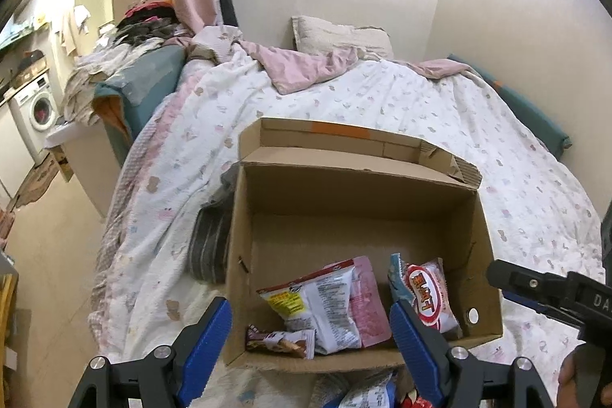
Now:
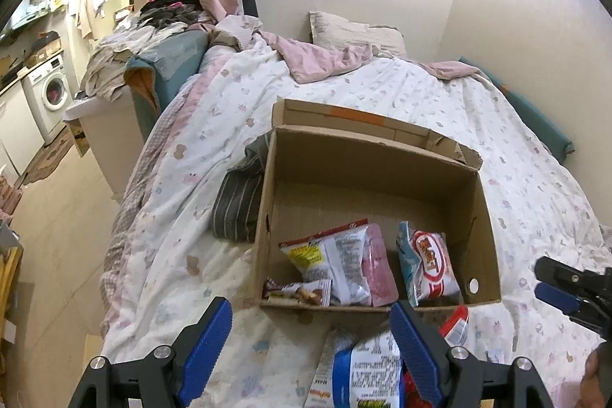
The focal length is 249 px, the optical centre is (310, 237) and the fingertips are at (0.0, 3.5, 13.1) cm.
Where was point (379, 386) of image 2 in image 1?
out of view
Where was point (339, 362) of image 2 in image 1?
out of view
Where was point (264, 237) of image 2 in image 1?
[240, 283]
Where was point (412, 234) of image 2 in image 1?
[404, 269]
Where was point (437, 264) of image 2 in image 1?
[432, 302]
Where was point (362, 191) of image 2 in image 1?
[349, 219]
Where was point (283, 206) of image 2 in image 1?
[261, 243]
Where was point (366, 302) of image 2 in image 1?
[355, 345]
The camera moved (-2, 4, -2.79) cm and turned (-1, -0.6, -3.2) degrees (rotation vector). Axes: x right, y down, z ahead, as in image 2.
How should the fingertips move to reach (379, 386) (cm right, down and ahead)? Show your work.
Same point in image 1: out of view, so can't triangulate
Estimated depth ≈ 17.9 cm
Right of the camera ≈ 5.9 cm
Down from the camera ≈ 12.8 cm
From the fingertips = (right, down, depth) - fingertips = (5.9, 12.8, 17.9) - (0.0, 3.5, 13.1) = (5.9, 9.3, 4.8) cm
Between the fingers? no
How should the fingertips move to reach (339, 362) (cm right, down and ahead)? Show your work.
Same point in image 1: out of view, so can't triangulate
Estimated depth ≈ 20.5 cm
Right of the camera ≈ 2.7 cm
Down from the camera ≈ 11.4 cm
From the fingertips = (right, down, depth) - fingertips = (2.7, 11.4, 20.5) - (0.0, 3.5, 13.1) = (2.7, 7.9, 7.4) cm
Between the fingers? no
